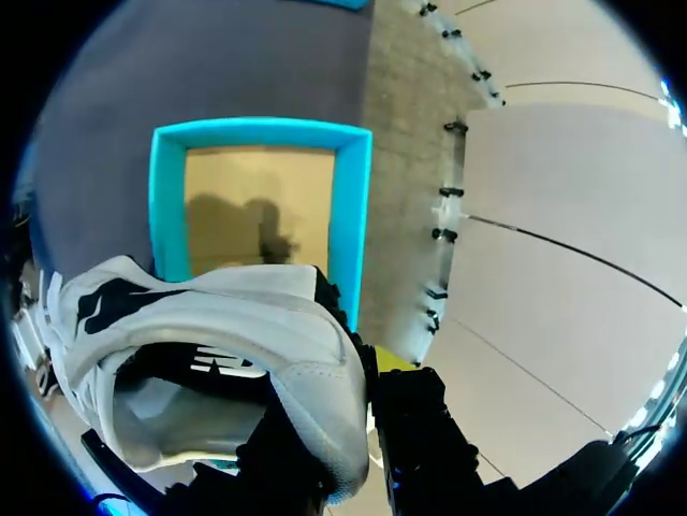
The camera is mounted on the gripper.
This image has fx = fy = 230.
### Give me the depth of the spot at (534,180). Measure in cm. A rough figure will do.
92 cm.

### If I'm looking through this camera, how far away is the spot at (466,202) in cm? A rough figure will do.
The spot at (466,202) sits about 147 cm away.

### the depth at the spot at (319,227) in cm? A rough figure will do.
Roughly 43 cm.

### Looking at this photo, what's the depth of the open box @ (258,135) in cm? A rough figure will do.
It's roughly 27 cm from the lens.

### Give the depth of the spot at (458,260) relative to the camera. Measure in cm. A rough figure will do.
Somewhere near 160 cm.

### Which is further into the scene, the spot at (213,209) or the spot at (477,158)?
The spot at (477,158) is more distant.

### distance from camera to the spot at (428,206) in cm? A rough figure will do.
That's 151 cm.

